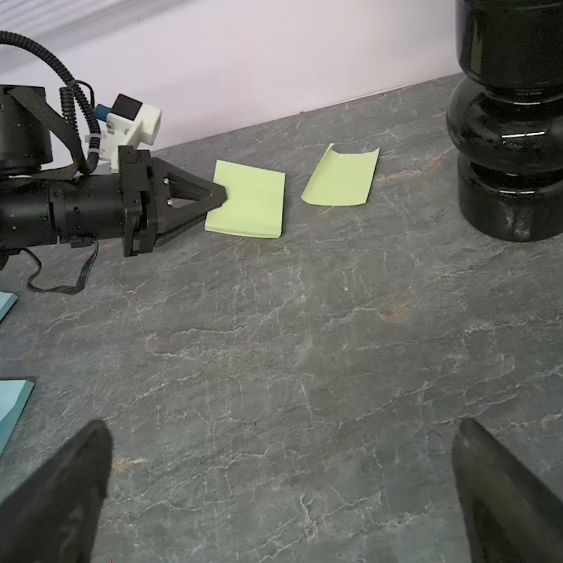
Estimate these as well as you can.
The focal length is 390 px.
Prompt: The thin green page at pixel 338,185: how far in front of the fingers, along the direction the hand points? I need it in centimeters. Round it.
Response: 33

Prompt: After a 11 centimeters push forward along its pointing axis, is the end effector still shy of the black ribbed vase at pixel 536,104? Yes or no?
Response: Yes.

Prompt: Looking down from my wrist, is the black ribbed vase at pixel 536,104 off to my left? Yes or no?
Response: No.

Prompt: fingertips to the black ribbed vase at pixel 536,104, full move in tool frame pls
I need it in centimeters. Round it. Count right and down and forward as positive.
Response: 16, -4, 19

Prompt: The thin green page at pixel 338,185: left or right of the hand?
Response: right

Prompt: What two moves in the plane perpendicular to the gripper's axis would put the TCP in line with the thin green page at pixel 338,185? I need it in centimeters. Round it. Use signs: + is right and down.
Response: 6, 7

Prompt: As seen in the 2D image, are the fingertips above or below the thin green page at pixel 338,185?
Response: Below.

